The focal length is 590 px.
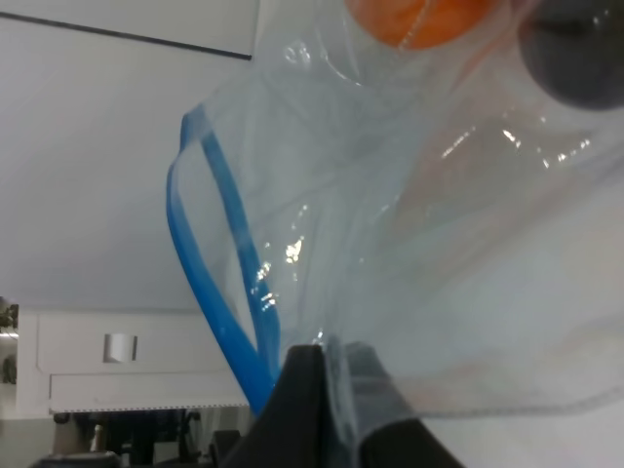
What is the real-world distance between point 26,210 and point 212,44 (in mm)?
294

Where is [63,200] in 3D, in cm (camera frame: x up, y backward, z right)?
(4.5, -71.3, -29.6)

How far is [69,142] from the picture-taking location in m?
0.687

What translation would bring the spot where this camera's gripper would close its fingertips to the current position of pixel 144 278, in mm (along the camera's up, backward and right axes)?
(-23, -666, -225)

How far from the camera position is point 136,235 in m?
0.755

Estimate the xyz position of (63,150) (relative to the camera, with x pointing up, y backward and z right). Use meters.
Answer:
(0.102, -0.689, -0.286)

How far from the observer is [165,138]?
0.720m

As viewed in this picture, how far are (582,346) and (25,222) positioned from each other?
0.654 meters

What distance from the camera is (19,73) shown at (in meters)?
0.645

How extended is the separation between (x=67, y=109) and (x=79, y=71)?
0.149ft

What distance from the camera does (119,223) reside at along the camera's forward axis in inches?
29.26

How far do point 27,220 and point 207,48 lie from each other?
297 mm

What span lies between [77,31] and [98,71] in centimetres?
4.6

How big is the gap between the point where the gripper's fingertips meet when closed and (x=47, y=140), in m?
0.654

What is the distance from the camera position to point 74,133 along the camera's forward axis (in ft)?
2.247

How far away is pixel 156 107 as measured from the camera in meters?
0.700

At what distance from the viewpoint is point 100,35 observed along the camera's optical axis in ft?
2.137

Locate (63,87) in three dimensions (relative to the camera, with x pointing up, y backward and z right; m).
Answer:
(0.168, -0.662, -0.275)

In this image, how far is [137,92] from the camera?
0.686 m

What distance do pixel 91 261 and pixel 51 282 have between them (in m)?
0.055
